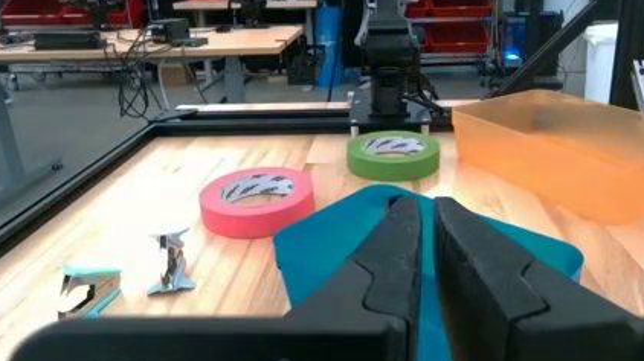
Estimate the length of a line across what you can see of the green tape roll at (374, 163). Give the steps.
Actual span ≈ 11.0 cm
Edge pixels: (348, 156), (438, 156)
Apparent span = 438 − 348 = 90 px
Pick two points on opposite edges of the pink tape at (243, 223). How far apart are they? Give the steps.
Actual span ≈ 10.8 cm
Edge pixels: (202, 207), (313, 197)
Apparent span = √((313 − 202)² + (207 − 197)²) = 111 px
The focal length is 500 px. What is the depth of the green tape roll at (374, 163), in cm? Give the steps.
Depth = focal length × actual span / apparent span = 500 × 11.0 / 90 = 61.1 cm
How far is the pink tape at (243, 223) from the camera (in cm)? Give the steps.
Depth = focal length × actual span / apparent span = 500 × 10.8 / 111 = 48.6 cm
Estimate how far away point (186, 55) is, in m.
1.939
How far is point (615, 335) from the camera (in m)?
0.038
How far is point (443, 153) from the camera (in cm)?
68.1
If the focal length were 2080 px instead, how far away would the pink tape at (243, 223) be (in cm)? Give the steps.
Depth = focal length × actual span / apparent span = 2080 × 10.8 / 111 = 202.4 cm
